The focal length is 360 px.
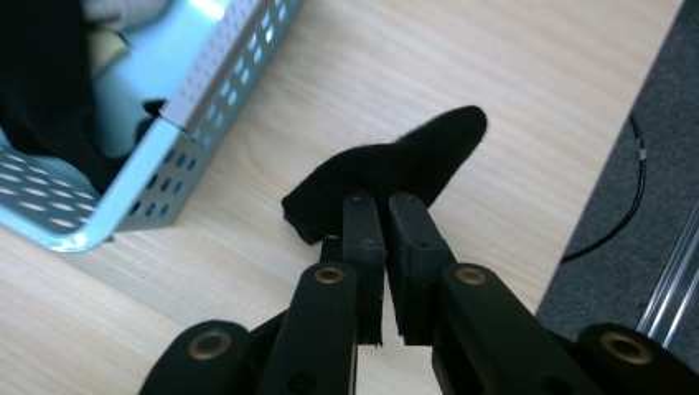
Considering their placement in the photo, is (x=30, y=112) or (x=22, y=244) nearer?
(x=30, y=112)

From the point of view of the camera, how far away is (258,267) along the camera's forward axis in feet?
0.73

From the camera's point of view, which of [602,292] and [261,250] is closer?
[261,250]

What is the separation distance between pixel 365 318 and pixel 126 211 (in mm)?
113

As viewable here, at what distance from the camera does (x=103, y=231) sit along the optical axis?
13.9 cm

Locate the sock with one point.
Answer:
[388, 170]

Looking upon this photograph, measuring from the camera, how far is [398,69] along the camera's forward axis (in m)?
0.23

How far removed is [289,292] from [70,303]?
133 mm

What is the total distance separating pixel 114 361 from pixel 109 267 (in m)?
0.06

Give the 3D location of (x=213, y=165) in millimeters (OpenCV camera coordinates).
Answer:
(-86, -20, 227)

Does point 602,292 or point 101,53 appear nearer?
point 101,53

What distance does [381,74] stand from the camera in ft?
0.77

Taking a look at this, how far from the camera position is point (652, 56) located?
9.45 inches

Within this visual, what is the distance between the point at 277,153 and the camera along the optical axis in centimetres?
22.8

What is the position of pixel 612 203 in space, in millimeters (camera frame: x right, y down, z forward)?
(671, 16, 905)

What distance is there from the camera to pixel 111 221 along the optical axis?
140 millimetres

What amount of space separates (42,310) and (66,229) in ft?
0.36

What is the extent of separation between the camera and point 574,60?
23.8 centimetres
